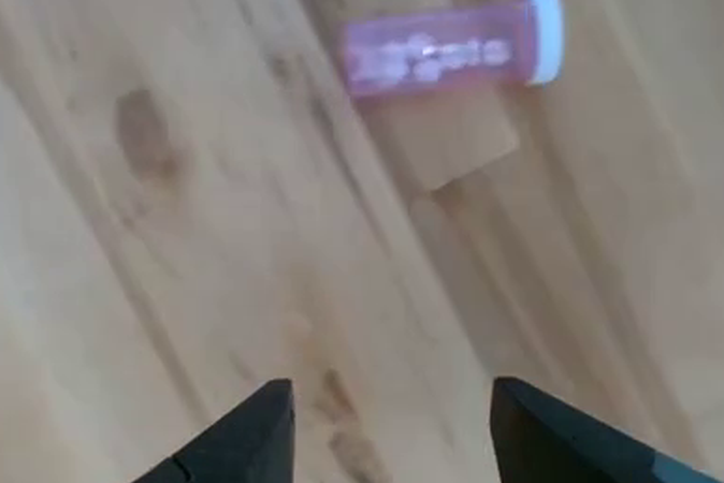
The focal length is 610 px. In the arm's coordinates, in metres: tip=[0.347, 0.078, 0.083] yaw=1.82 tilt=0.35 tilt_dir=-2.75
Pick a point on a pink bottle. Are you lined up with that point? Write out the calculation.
Pink bottle: at (492, 43)
Spot straight below the gripper: (392, 348)
Gap right in the image ~ 0.031 m
Gap up in the image ~ 0.097 m
Image right, in the arm's axes = (cos(yaw), sin(yaw)) = (cos(1.82), sin(1.82)) = (-0.247, 0.969)
Image up, in the arm's axes = (-sin(yaw), cos(yaw)) = (-0.969, -0.247)
Move = gap right * image right + gap up * image up = 0.031 * (-0.247, 0.969) + 0.097 * (-0.969, -0.247) = (-0.102, 0.006) m
New position = tip + move = (0.347, 0.078) + (-0.102, 0.006) = (0.245, 0.084) m
Distance to move = sqrt((-0.102)**2 + 0.006**2) = 0.102 m
Lined up (within 0.02 m)? 0.102 >= 0.02, so no
